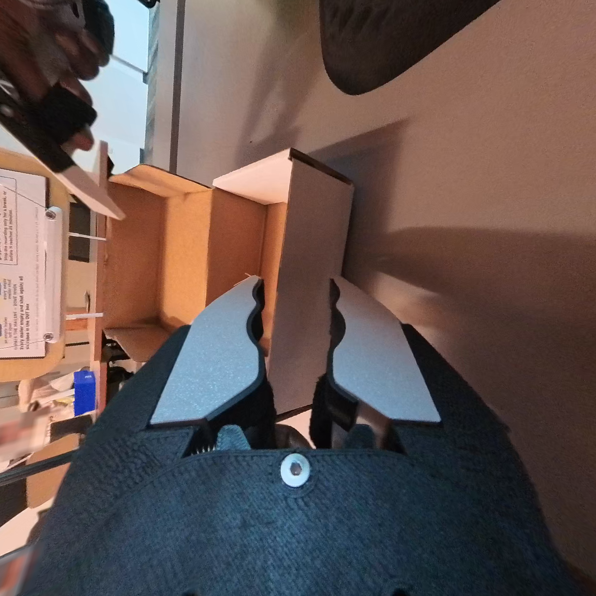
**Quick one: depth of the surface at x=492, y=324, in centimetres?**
11.0 centimetres.

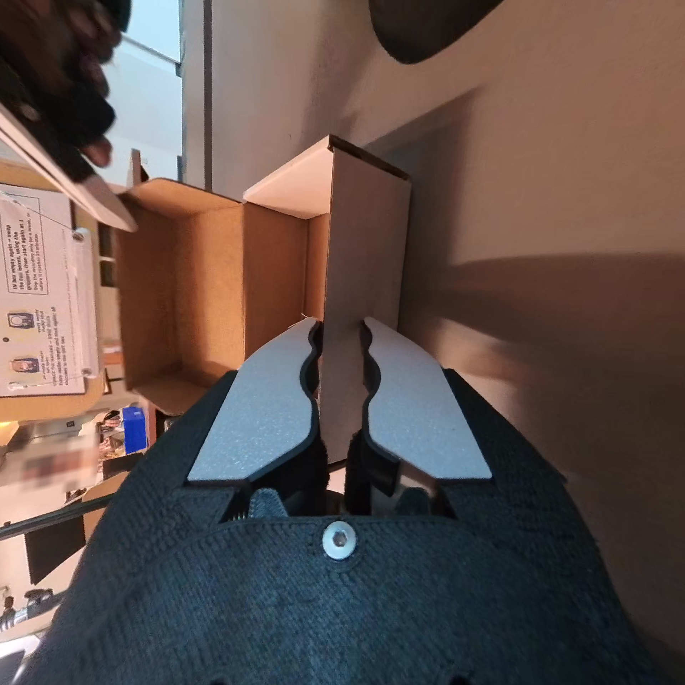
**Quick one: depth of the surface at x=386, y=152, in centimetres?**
16.7 centimetres.

